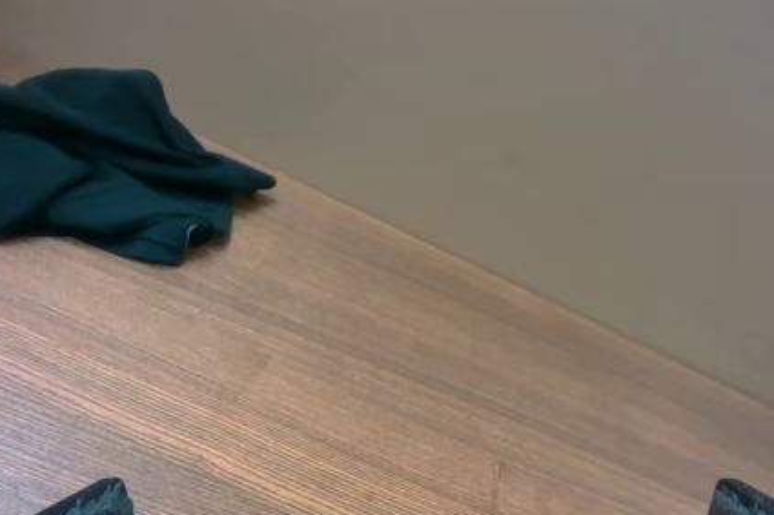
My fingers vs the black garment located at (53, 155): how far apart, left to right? 0.252 m to the left.
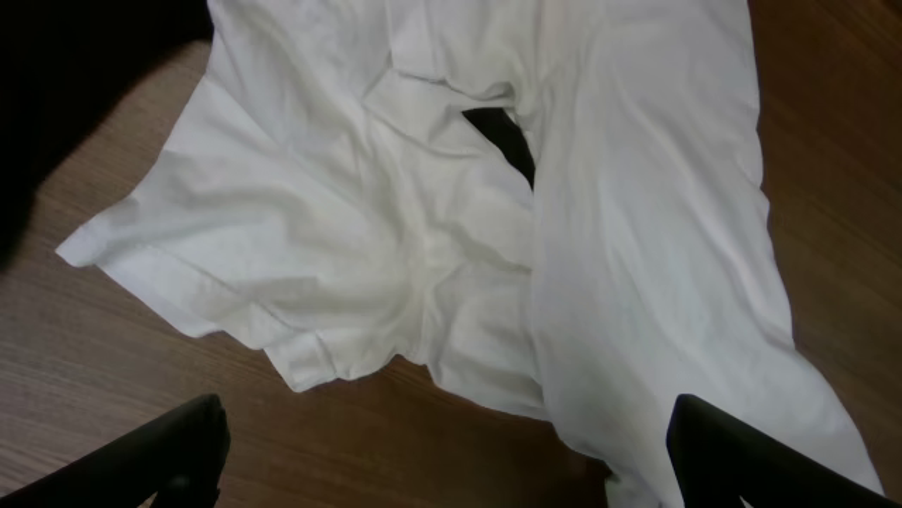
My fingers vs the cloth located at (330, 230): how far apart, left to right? 0.070 m to the left.
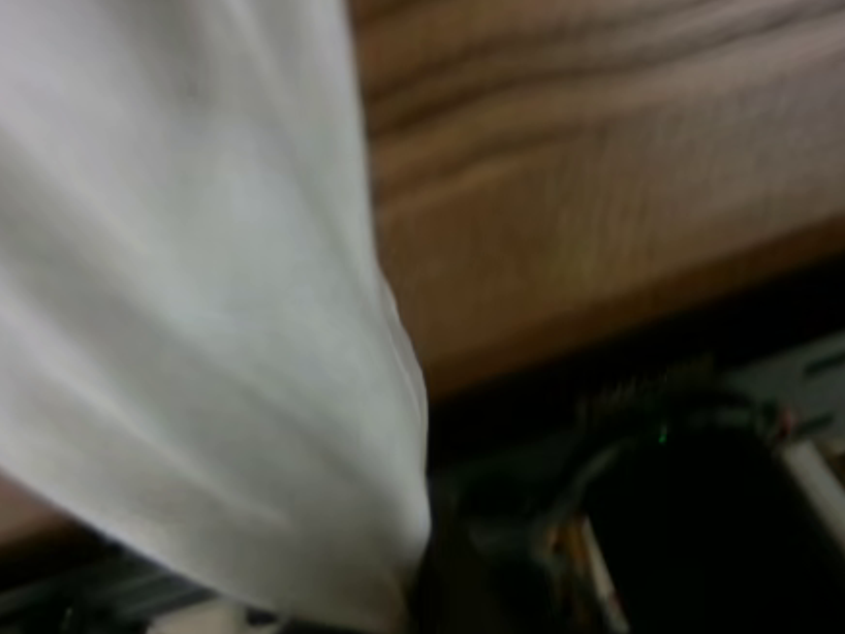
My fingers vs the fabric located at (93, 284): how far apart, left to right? 0.079 m to the left.
